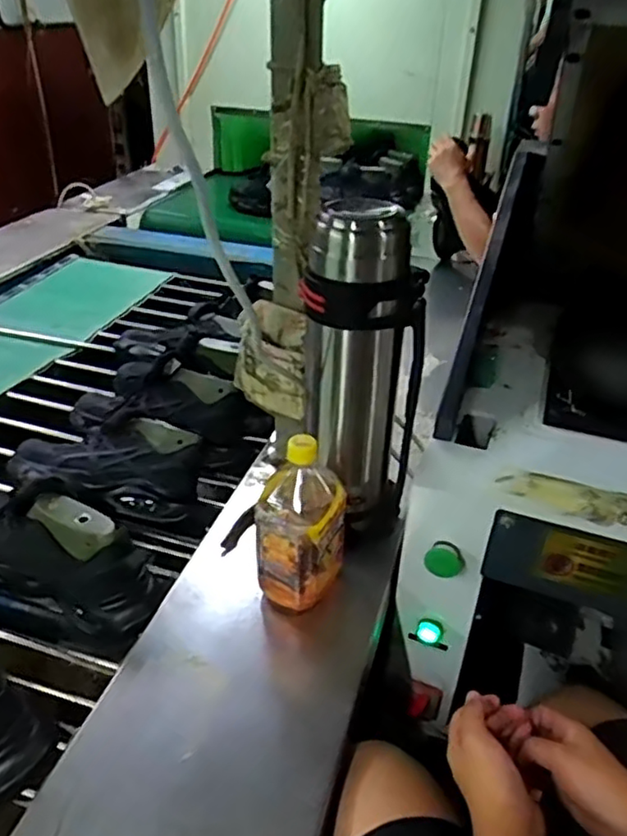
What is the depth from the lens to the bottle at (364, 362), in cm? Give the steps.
Opposite edges: (370, 198), (352, 528)
Physical size across the line of sight ≈ 37.5 cm
Apparent size = √((370 - 352)² + (528 - 198)²) = 330 px
Focal length ≈ 650 px
Distance = focal length × physical size / apparent size = 650 × 37.5 / 330 = 73.9 cm
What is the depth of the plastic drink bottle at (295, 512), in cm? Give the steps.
Opposite edges: (300, 433), (300, 612)
Physical size across the line of sight ≈ 19.0 cm
Apparent size = 612 - 433 = 179 px
Distance = focal length × physical size / apparent size = 650 × 19.0 / 179 = 69.0 cm
